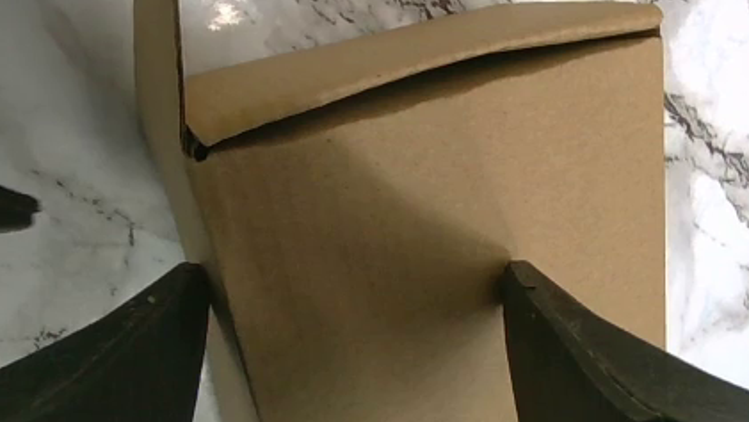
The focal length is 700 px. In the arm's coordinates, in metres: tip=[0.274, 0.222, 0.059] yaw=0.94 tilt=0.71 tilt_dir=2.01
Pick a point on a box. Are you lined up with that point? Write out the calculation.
Box: at (360, 182)
Going straight down, the gripper lands at: (353, 277)
Offset right in the image ≈ -0.004 m
Offset up in the image ≈ 0.024 m
Image right, in the arm's axes = (cos(yaw), sin(yaw)) = (cos(0.94), sin(0.94)) = (0.590, 0.808)
Image up, in the arm's axes = (-sin(yaw), cos(yaw)) = (-0.808, 0.590)
Move = offset right · image right + offset up · image up = -0.004 · (0.590, 0.808) + 0.024 · (-0.808, 0.590) = (-0.022, 0.011) m
New position = tip + move = (0.274, 0.222) + (-0.022, 0.011) = (0.252, 0.233) m
Length of the move = √((-0.022)² + 0.011²) = 0.025 m
Lined up (within 0.02 m)? 0.025 ≥ 0.02, so no
